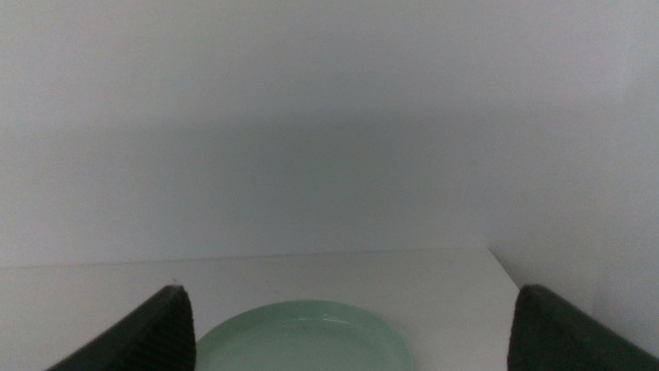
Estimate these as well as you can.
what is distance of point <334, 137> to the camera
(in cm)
Around 63.1 cm
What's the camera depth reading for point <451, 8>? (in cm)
Around 59.0 cm
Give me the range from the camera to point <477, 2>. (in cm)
Around 58.9 cm
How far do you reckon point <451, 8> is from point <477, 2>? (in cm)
Around 2.8 cm
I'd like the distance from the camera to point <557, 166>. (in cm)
Around 65.0 cm
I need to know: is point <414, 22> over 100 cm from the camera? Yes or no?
No
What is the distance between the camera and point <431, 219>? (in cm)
Around 66.7 cm
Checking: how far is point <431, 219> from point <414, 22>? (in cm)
Around 24.0 cm
